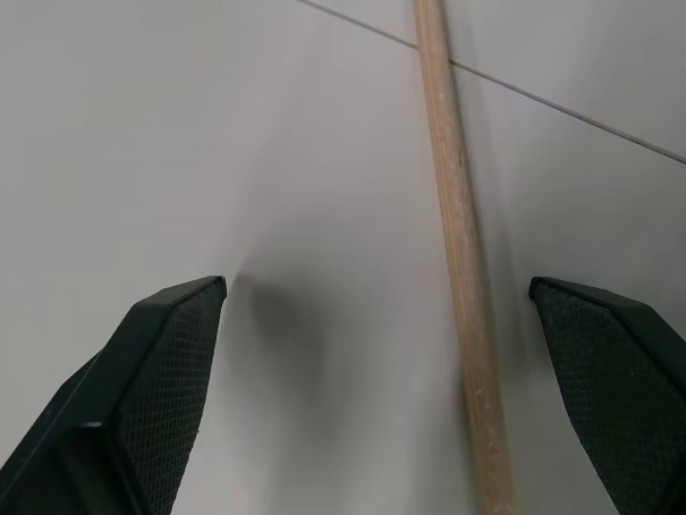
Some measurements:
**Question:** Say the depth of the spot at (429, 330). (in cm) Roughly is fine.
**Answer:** 10

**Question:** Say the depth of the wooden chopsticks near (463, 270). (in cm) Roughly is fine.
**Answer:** 10

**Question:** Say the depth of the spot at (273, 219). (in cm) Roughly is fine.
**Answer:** 11

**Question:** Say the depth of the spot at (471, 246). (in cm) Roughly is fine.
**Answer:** 10

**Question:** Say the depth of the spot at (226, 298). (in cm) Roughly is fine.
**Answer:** 11

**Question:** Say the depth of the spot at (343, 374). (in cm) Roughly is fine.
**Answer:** 10

